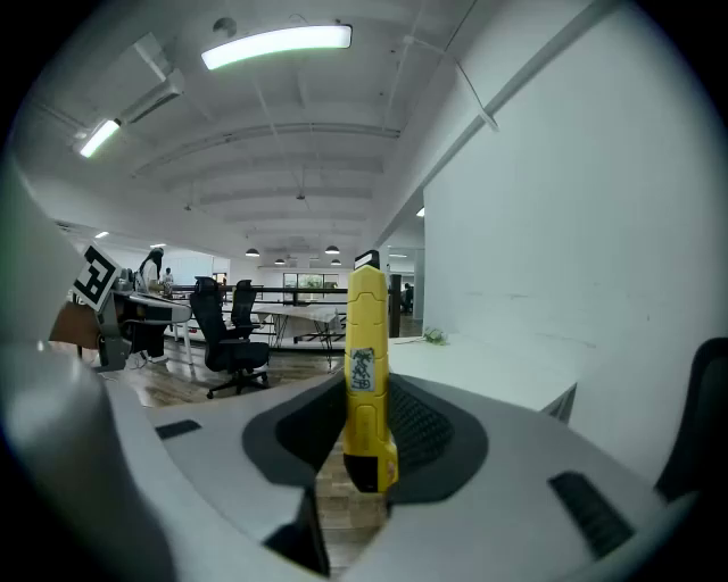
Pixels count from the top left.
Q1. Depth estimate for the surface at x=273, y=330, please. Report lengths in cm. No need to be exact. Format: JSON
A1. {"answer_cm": 274}

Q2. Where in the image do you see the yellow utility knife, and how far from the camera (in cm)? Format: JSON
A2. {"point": [366, 363], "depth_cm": 10}

